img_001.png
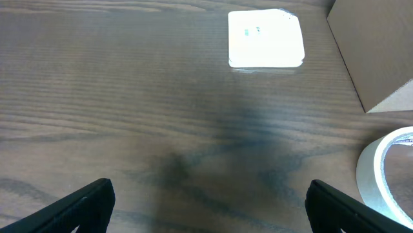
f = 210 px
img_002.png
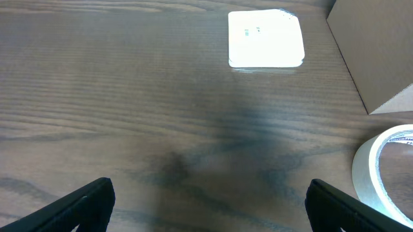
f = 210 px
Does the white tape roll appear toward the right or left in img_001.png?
Right

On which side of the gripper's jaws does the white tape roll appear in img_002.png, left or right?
Right

